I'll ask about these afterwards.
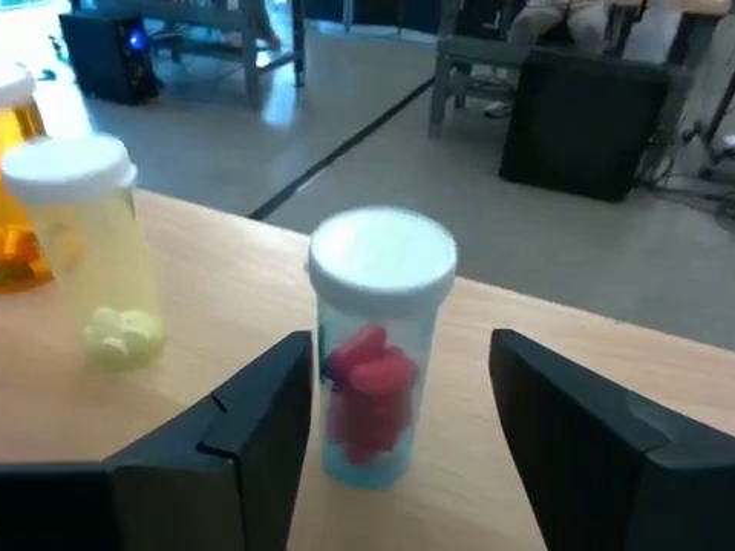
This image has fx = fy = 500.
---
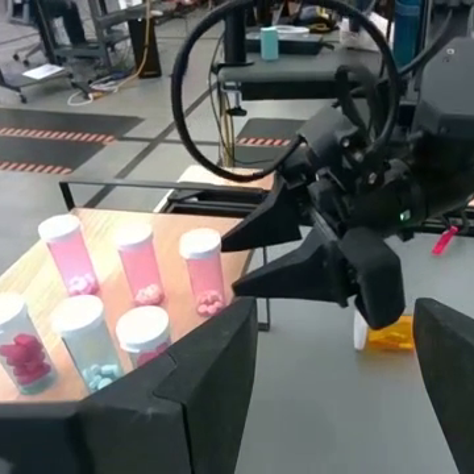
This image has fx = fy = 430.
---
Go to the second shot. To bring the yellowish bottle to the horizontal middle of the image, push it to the left.
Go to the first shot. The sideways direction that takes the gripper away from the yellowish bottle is right.
